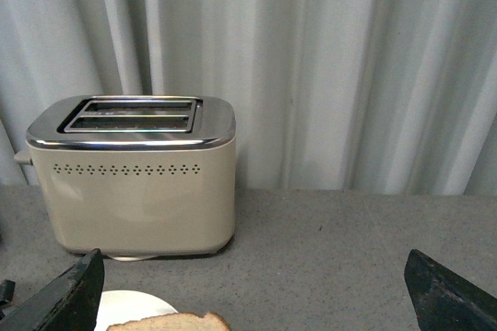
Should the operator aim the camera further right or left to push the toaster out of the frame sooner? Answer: right
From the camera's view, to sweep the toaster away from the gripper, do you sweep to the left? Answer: yes
